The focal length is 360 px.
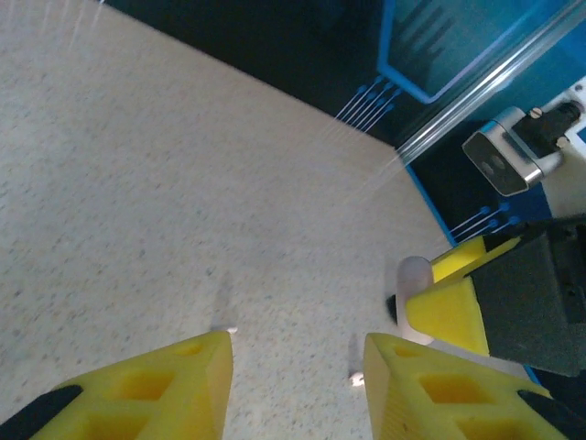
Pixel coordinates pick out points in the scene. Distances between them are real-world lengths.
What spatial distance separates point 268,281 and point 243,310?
0.053m

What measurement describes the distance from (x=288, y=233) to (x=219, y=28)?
0.369m

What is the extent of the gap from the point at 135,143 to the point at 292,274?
0.747 feet

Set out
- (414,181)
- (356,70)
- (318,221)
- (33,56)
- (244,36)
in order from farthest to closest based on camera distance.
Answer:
1. (414,181)
2. (356,70)
3. (244,36)
4. (318,221)
5. (33,56)

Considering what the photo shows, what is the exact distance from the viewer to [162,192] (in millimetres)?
370

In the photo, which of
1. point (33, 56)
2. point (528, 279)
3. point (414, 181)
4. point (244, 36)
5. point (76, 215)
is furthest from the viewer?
point (414, 181)

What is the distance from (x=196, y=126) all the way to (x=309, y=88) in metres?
0.343

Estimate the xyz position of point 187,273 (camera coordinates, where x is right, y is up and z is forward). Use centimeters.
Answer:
(-9.8, -5.0, 33.0)

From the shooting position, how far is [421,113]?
2.977 ft

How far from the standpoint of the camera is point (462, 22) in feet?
2.348

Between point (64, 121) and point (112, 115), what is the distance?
0.174ft

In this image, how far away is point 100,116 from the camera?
1.229ft

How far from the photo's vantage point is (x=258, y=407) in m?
0.298

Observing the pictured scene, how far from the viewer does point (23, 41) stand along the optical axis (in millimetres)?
368

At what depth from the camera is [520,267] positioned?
15.0 cm

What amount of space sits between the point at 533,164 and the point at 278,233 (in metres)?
0.306

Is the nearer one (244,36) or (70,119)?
(70,119)

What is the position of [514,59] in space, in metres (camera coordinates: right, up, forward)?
(0.511, 0.370, 0.815)

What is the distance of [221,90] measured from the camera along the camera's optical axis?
1.861 ft

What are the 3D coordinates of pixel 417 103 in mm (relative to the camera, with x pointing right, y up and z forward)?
(305, 285, 871)

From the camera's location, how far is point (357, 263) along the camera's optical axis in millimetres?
526

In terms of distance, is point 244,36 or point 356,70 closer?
point 244,36

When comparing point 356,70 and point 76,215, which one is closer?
point 76,215
